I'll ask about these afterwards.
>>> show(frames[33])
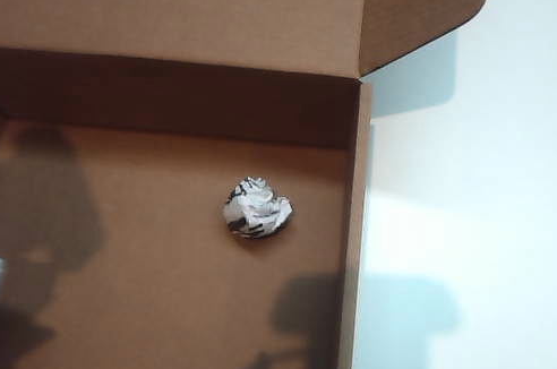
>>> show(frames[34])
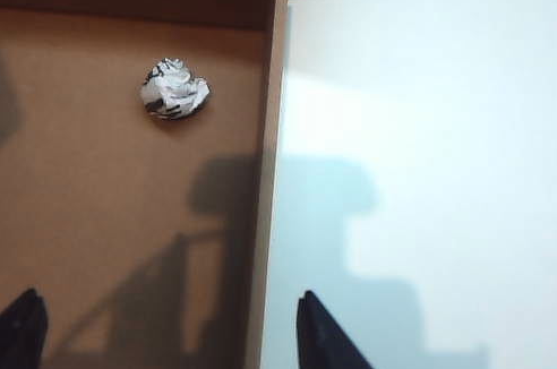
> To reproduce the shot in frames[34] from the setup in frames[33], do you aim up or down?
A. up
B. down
B
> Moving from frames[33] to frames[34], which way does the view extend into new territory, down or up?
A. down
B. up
A
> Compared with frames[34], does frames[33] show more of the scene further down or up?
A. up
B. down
A
